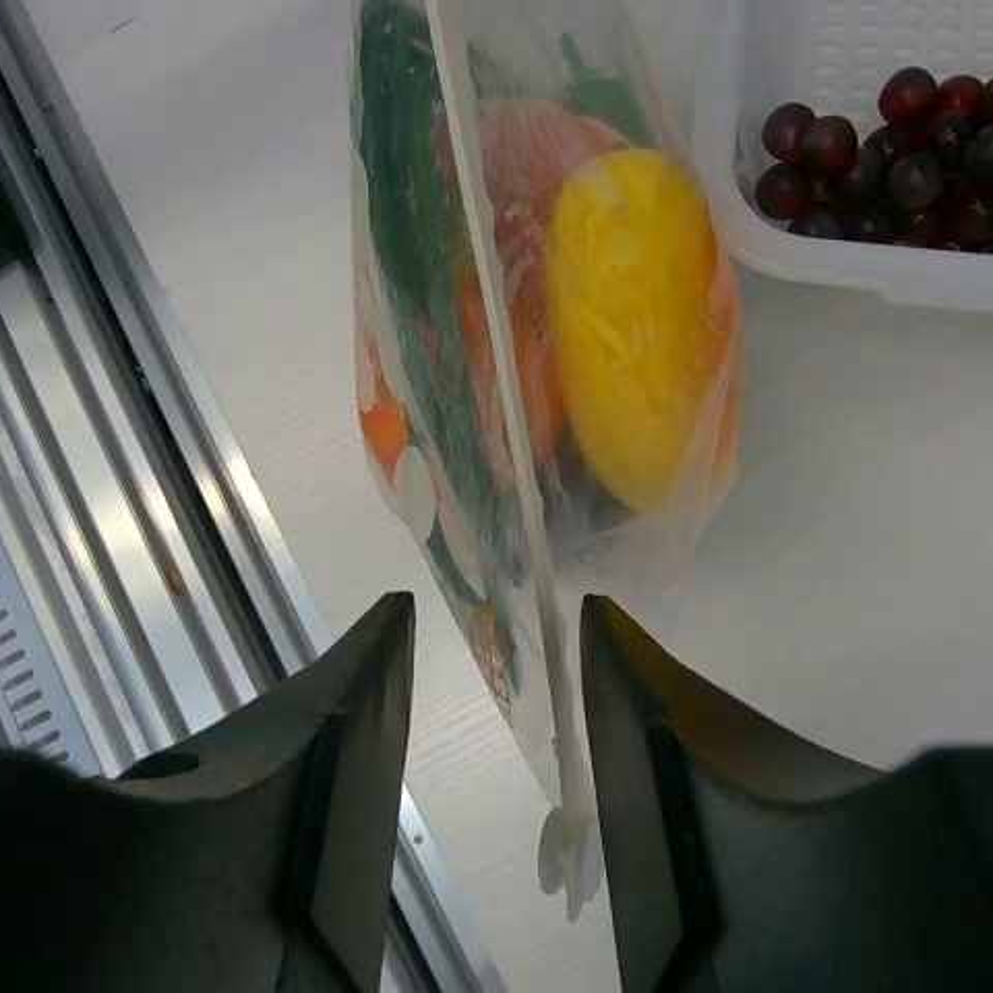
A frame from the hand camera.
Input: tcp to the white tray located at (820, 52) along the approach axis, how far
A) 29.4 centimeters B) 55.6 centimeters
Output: A
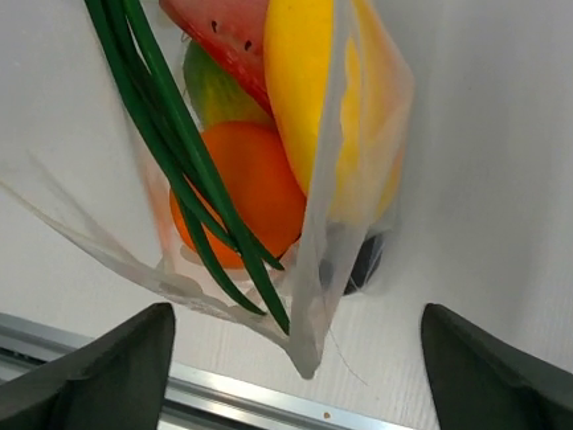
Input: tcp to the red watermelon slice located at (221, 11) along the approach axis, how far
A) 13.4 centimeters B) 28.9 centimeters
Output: A
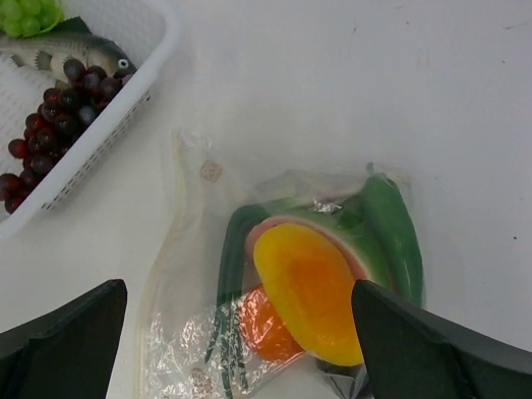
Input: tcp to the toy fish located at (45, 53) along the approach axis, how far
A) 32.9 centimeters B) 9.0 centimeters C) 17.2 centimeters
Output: A
